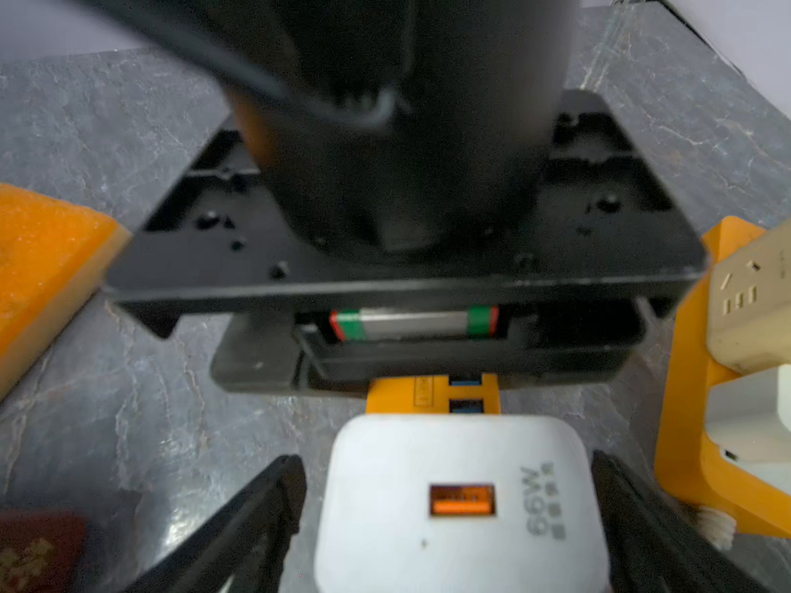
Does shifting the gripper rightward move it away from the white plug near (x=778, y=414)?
No

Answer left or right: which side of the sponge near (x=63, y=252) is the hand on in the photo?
Right

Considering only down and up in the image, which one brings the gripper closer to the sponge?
Up

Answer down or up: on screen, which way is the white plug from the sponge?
Down

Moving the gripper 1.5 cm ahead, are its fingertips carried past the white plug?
No

